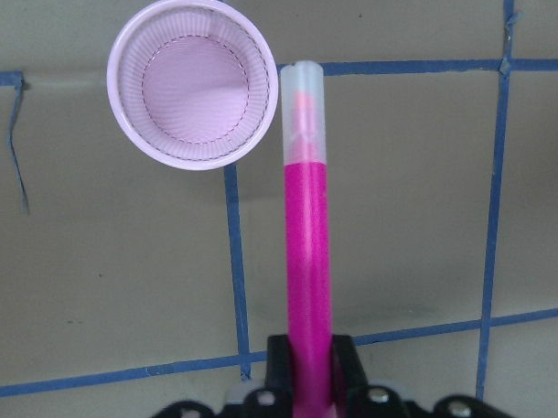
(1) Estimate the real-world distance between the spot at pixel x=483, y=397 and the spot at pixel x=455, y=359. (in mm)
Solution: Roughly 64 mm in a straight line.
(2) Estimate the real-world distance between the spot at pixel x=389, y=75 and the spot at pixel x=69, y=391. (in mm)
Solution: Roughly 376 mm in a straight line.
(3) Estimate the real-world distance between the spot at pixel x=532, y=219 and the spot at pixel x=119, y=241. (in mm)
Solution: Roughly 374 mm in a straight line.
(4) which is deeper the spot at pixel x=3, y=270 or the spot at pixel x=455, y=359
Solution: Farther: the spot at pixel x=455, y=359
